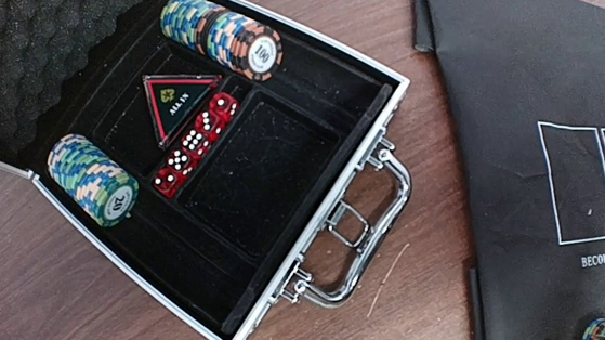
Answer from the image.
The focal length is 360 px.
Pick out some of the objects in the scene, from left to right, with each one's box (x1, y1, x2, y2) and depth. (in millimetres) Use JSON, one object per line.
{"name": "black triangular all-in marker", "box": [143, 76, 221, 148], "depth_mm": 242}
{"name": "red dice", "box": [154, 167, 182, 199], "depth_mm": 222}
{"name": "red dice", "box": [167, 149, 194, 175], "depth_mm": 224}
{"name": "red dice", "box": [182, 128, 206, 165], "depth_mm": 226}
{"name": "red dice", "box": [196, 112, 227, 142], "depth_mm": 231}
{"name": "red dice", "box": [209, 93, 238, 125], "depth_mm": 234}

